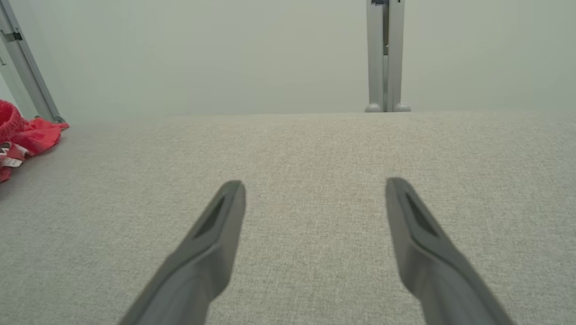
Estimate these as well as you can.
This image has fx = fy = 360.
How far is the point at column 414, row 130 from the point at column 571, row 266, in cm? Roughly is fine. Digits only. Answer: 23
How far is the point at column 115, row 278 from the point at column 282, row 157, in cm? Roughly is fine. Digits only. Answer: 20
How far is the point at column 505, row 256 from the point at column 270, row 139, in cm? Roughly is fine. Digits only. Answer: 29
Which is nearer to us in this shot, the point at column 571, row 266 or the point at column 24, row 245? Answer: point at column 571, row 266
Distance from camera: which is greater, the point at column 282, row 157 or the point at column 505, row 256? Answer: point at column 282, row 157
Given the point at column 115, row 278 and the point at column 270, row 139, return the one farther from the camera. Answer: point at column 270, row 139
